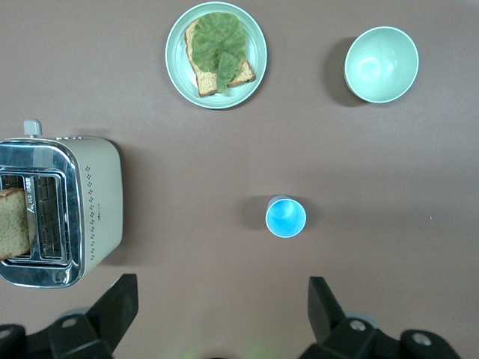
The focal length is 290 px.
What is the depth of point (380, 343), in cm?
10.1
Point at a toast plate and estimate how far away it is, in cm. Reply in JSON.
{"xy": [180, 71], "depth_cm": 57.9}
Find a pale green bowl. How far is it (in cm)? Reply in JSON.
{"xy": [382, 63], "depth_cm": 56.8}
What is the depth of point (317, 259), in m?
0.66
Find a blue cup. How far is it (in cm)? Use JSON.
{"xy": [285, 212], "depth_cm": 61.8}
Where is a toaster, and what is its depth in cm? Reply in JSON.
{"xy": [69, 176], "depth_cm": 45.1}
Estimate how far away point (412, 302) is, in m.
0.67
